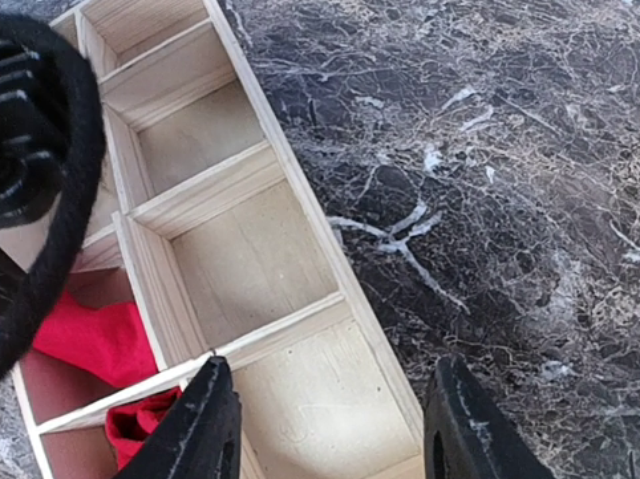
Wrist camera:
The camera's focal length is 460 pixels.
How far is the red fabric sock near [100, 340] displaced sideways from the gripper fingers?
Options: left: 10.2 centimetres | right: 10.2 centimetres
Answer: left: 10.2 centimetres
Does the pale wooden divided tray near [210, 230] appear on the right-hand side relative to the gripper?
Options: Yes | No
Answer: No
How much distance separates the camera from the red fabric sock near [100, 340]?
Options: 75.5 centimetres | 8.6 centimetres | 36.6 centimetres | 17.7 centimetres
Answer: 17.7 centimetres
